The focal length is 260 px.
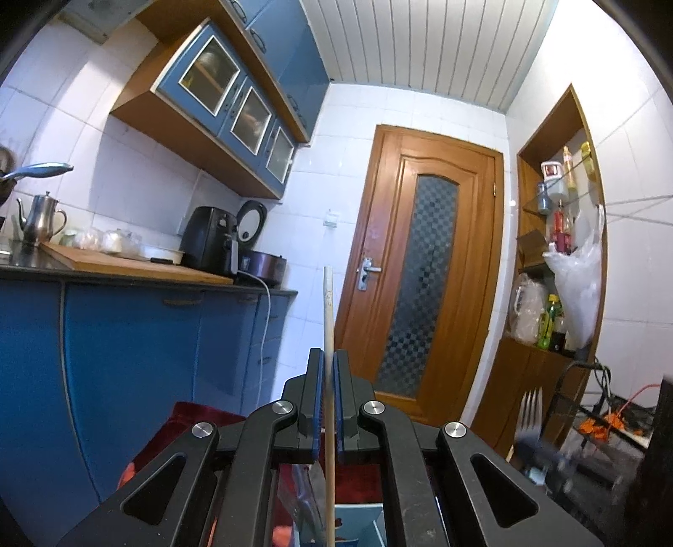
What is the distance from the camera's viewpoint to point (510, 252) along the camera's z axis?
1.220 meters

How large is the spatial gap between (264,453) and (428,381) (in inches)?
57.32

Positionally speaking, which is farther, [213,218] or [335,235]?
[335,235]

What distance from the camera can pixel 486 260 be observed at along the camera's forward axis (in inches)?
50.31

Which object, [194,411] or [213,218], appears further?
[213,218]

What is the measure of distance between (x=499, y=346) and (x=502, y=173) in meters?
1.054

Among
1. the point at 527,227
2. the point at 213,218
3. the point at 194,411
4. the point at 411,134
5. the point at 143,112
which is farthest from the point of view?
the point at 411,134

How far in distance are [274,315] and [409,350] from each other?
0.748 meters

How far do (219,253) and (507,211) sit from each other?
1.580 m

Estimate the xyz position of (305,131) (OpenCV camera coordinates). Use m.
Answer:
(-0.156, -0.964, 1.388)

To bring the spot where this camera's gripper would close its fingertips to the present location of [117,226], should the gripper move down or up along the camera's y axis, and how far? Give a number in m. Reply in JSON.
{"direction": "up", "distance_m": 0.282}

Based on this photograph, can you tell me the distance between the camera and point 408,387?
1.341m

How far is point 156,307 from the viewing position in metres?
0.543

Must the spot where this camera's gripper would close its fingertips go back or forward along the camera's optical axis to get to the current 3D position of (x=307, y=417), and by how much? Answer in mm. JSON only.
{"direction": "back", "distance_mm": 54}

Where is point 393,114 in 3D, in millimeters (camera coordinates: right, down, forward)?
(420, -1158, 1419)

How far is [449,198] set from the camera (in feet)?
4.371

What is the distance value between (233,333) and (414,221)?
108.3 centimetres

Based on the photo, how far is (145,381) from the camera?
521 millimetres

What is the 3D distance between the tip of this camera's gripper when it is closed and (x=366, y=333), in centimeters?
128.7

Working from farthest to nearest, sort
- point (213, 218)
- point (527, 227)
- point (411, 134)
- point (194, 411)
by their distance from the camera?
point (411, 134) > point (527, 227) > point (213, 218) > point (194, 411)

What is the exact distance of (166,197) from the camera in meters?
0.981

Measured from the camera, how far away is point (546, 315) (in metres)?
0.856

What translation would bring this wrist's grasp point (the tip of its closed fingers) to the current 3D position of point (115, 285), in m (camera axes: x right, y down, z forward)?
(-0.452, -0.040, 0.276)

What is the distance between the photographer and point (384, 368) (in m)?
1.368

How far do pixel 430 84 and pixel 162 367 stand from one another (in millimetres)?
2110

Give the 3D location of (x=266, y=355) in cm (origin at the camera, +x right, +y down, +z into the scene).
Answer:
(-33.7, 35.2, 131.0)

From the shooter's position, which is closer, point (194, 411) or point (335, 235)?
point (194, 411)
